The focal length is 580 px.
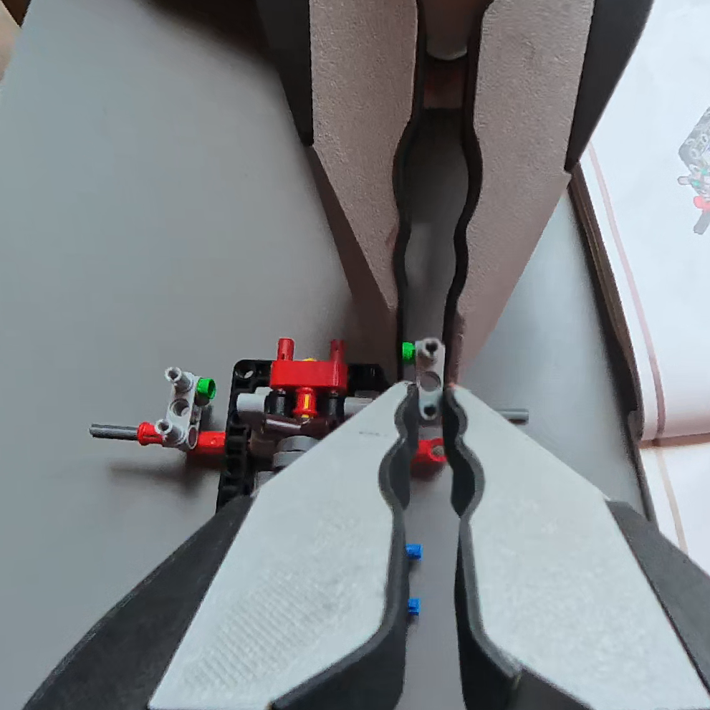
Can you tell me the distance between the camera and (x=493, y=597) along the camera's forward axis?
72 millimetres

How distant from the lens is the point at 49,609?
0.599 ft

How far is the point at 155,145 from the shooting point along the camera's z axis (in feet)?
0.843

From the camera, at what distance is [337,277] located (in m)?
0.221

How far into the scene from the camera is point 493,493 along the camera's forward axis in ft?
0.301

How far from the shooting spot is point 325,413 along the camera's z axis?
17.2cm

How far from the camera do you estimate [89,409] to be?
21.1 centimetres

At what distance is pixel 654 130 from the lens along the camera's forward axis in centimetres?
22.0

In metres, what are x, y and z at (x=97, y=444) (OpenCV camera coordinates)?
(-0.084, 0.033, 0.205)

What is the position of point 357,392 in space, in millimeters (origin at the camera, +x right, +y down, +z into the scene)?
(2, 14, 187)

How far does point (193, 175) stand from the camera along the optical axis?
24.8 centimetres

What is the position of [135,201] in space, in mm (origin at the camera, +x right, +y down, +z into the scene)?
(-81, -54, 247)
